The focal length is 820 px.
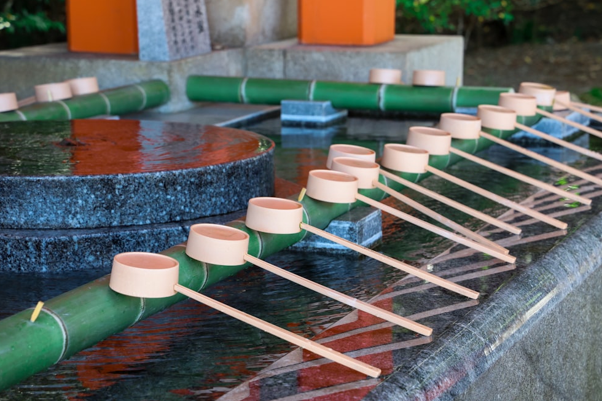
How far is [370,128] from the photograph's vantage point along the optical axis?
576 cm

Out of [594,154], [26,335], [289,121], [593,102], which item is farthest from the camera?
[593,102]

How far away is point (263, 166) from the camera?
3.52m

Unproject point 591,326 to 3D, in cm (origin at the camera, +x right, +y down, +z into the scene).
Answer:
(113, 49, 322)

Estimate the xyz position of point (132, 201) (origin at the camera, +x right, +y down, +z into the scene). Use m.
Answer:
(-0.62, 0.00, 3.06)

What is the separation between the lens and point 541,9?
1599 cm

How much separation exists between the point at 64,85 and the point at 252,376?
3.54 m

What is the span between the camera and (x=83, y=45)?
23.0ft

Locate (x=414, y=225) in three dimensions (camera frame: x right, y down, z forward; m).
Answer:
(0.49, 0.10, 3.51)

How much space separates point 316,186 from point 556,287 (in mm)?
866

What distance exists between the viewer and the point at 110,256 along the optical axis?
2991 millimetres

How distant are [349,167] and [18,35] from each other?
30.9 ft

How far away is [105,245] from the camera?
9.78 ft

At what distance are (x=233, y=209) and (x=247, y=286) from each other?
68 cm

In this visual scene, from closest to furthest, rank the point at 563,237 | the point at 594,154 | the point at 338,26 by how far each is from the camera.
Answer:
the point at 563,237 → the point at 594,154 → the point at 338,26

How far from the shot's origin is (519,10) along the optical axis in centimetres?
1585

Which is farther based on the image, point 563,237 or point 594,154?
point 594,154

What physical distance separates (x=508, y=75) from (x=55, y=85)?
8.77m

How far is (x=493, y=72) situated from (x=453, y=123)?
30.7 ft

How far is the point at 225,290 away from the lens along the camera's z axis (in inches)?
107

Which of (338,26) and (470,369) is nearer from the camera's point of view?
(470,369)

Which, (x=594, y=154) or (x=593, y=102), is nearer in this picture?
(x=594, y=154)

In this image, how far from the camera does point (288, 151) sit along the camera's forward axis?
4.93 meters
